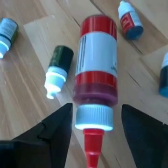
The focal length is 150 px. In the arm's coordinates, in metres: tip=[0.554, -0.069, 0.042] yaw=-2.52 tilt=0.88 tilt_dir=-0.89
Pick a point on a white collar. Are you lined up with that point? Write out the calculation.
White collar: pixel (94, 116)
Going straight down, the gripper lands at: (100, 111)
Gap right in the picture ≈ -0.004 m
Gap up in the picture ≈ -0.009 m
Picture right, in the arm's axes = (cos(yaw), sin(yaw)) = (cos(-2.52), sin(-2.52)) = (-0.813, -0.582)
Picture up, in the arm's axes = (-sin(yaw), cos(yaw)) = (0.582, -0.813)
Move = gap right × picture right + gap up × picture up = -0.004 × (-0.813, -0.582) + (-0.009) × (0.582, -0.813) = (-0.002, 0.010) m
New position = tip + move = (0.554, -0.069) + (-0.002, 0.010) = (0.552, -0.059) m
Length of the move = √((-0.002)² + 0.010²) = 0.010 m
Lined up (within 0.02 m)? 0.010 < 0.02, so yes
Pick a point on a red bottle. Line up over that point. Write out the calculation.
Red bottle: pixel (97, 60)
Going straight down, the gripper lands at: (100, 111)
Gap right in the picture ≈ -0.001 m
Gap up in the picture ≈ 0.028 m
Picture right, in the arm's axes = (cos(yaw), sin(yaw)) = (cos(-2.52), sin(-2.52)) = (-0.813, -0.582)
Picture up, in the arm's axes = (-sin(yaw), cos(yaw)) = (0.582, -0.813)
Move = gap right × picture right + gap up × picture up = -0.001 × (-0.813, -0.582) + 0.028 × (0.582, -0.813) = (0.017, -0.022) m
New position = tip + move = (0.554, -0.069) + (0.017, -0.022) = (0.571, -0.091) m
Length of the move = √(0.017² + (-0.022)²) = 0.028 m
Lined up to begin with (within 0.02 m)? 0.028 ≥ 0.02, so no
